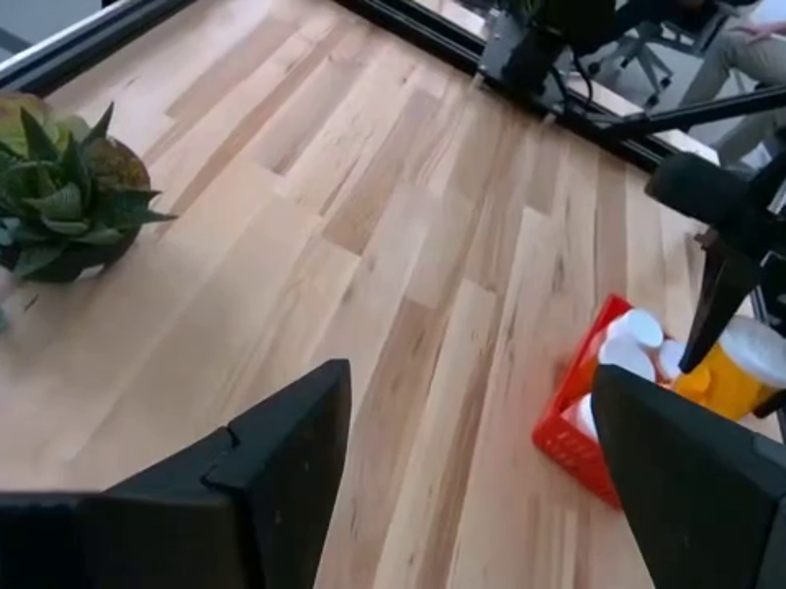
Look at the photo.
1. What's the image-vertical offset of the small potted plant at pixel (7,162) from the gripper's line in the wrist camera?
About 3.2cm up.
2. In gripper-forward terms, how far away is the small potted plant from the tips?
15.8cm.
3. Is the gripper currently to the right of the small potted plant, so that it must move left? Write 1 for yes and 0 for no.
1
